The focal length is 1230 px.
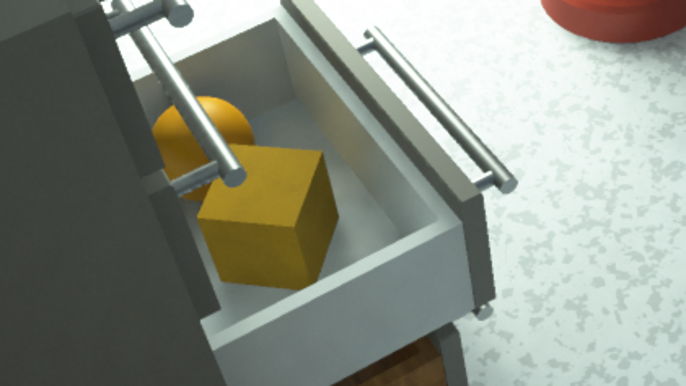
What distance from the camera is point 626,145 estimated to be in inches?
32.76

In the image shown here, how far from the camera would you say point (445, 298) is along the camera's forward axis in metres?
0.622

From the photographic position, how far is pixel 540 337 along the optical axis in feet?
2.424

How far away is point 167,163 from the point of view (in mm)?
686

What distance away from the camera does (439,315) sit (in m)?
0.628

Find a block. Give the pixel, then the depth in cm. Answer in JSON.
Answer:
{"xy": [271, 219], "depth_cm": 62.8}

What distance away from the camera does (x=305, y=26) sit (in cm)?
69.8

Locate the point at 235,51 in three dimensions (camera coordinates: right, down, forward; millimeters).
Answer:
(-63, -83, 723)

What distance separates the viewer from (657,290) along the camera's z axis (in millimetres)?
748

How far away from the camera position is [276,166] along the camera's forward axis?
0.653 meters
